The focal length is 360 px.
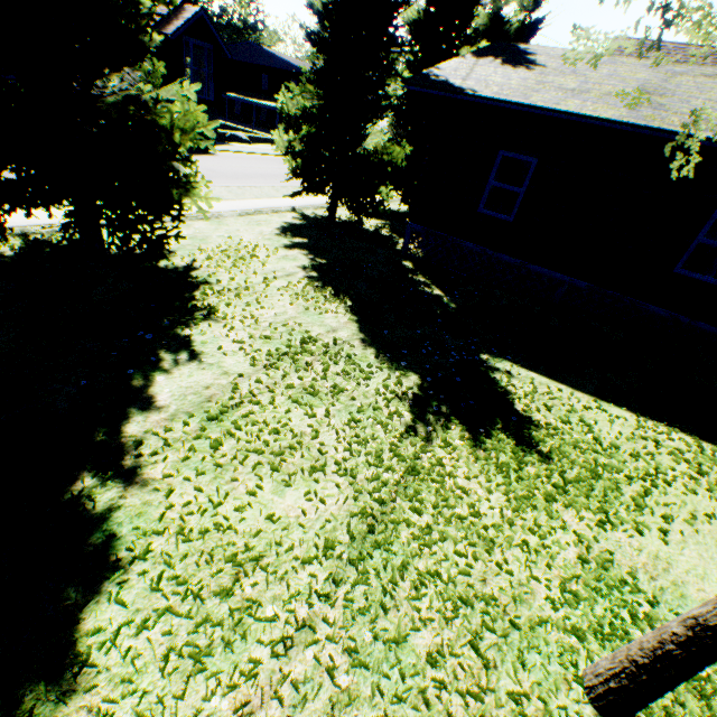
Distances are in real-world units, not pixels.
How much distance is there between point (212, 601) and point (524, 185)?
1098 centimetres

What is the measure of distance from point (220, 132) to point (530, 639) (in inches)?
1541

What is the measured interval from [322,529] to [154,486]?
174 centimetres

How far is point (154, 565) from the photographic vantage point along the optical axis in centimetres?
303

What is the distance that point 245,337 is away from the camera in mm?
6137

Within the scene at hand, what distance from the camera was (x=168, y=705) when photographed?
7.77ft

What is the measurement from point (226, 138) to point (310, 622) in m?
36.2

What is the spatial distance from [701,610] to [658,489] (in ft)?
11.6

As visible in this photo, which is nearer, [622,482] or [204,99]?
[622,482]

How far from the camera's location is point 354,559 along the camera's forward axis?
3.35 m

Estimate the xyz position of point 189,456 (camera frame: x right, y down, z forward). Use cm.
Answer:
(-185, 108, 393)

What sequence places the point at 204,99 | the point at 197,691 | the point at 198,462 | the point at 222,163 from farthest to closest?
the point at 204,99
the point at 222,163
the point at 198,462
the point at 197,691

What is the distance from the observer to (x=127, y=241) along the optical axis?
6738 mm

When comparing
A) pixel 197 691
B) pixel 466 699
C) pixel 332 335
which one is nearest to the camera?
pixel 197 691

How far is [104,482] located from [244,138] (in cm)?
3415

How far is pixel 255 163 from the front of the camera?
893 inches

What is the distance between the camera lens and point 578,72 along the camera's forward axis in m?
9.88

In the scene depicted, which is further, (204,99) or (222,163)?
(204,99)

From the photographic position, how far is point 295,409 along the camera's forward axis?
4.88 metres

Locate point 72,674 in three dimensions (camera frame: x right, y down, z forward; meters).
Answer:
(-1.88, 2.08, 2.36)

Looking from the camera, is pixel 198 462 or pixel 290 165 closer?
pixel 198 462

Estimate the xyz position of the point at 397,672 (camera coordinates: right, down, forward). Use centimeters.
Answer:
(30, 241, 275)

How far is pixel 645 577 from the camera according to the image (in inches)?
152
